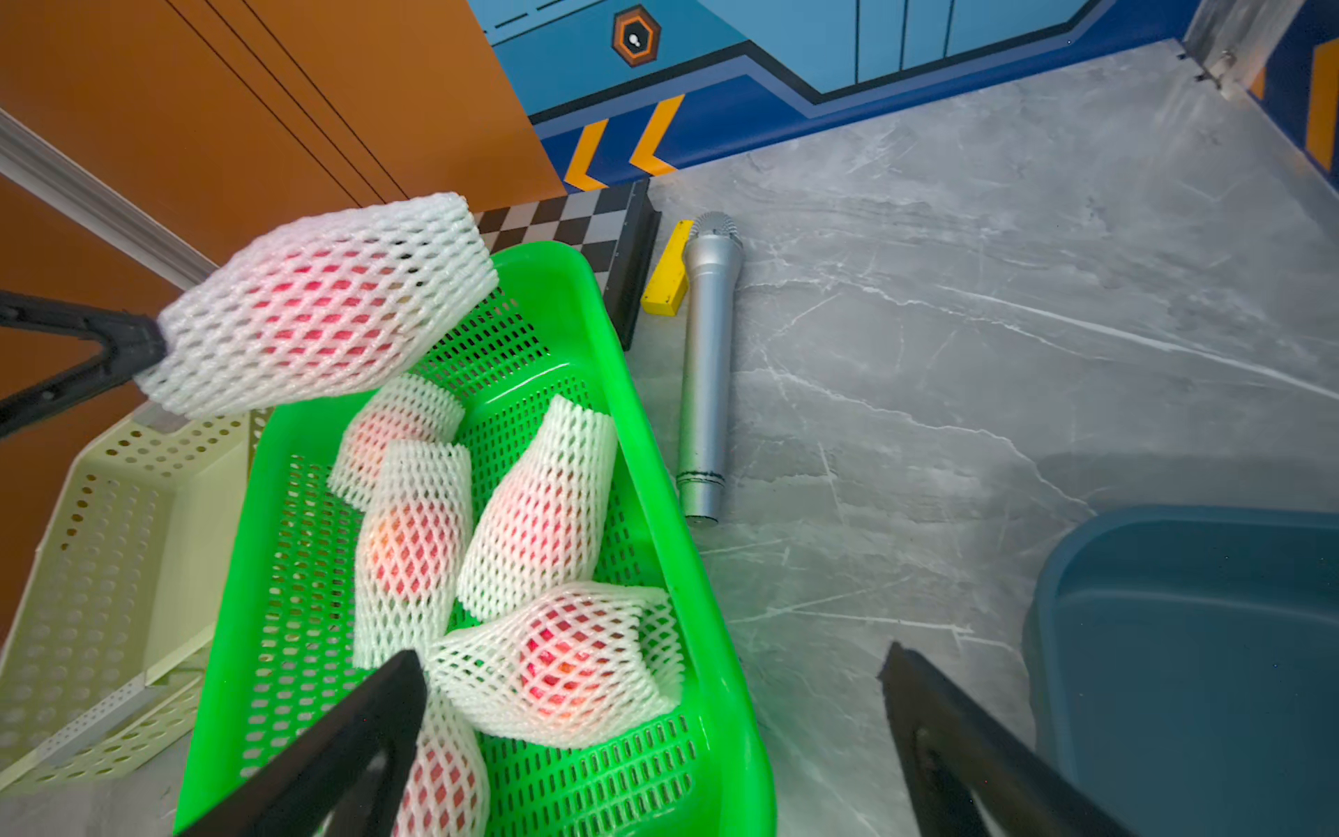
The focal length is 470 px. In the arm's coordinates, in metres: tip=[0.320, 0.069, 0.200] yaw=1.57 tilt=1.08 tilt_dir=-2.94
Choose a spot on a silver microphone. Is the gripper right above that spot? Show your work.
Silver microphone: at (706, 376)
Spot straight below the gripper: (741, 703)
Error right in the image ≈ -0.021 m
Error up in the image ≈ 0.183 m
Image right, in the arm's axes = (cos(yaw), sin(yaw)) = (cos(1.57), sin(1.57)) = (0.001, 1.000)
Image up, in the arm's axes = (-sin(yaw), cos(yaw)) = (-1.000, 0.001)
Move = error right × image right + error up × image up = -0.021 × (0.001, 1.000) + 0.183 × (-1.000, 0.001) = (-0.183, -0.021) m
New position = tip + move = (0.320, 0.069) + (-0.183, -0.021) = (0.137, 0.048) m
Length of the move = √((-0.183)² + (-0.021)²) = 0.184 m
Lined up (within 0.02 m)? 0.184 ≥ 0.02, so no
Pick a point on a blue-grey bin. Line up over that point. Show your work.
Blue-grey bin: at (1196, 652)
Spot straight below the gripper: (741, 703)
Error right in the image ≈ 0.175 m
Error up in the image ≈ 0.021 m
Image right, in the arm's axes = (cos(yaw), sin(yaw)) = (cos(1.57), sin(1.57)) = (0.001, 1.000)
Image up, in the arm's axes = (-sin(yaw), cos(yaw)) = (-1.000, 0.001)
Move = error right × image right + error up × image up = 0.175 × (0.001, 1.000) + 0.021 × (-1.000, 0.001) = (-0.021, 0.175) m
New position = tip + move = (0.320, 0.069) + (-0.021, 0.175) = (0.299, 0.244) m
Length of the move = √((-0.021)² + 0.175²) = 0.176 m
Already lined up (within 0.02 m)? 0.176 ≥ 0.02, so no
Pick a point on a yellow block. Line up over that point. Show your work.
Yellow block: at (667, 268)
Spot straight below the gripper: (741, 703)
Error right in the image ≈ -0.052 m
Error up in the image ≈ 0.305 m
Image right, in the arm's axes = (cos(yaw), sin(yaw)) = (cos(1.57), sin(1.57)) = (0.001, 1.000)
Image up, in the arm's axes = (-sin(yaw), cos(yaw)) = (-1.000, 0.001)
Move = error right × image right + error up × image up = -0.052 × (0.001, 1.000) + 0.305 × (-1.000, 0.001) = (-0.305, -0.052) m
New position = tip + move = (0.320, 0.069) + (-0.305, -0.052) = (0.015, 0.017) m
Length of the move = √((-0.305)² + (-0.052)²) = 0.309 m
Already lined up (within 0.02 m)? 0.309 ≥ 0.02, so no
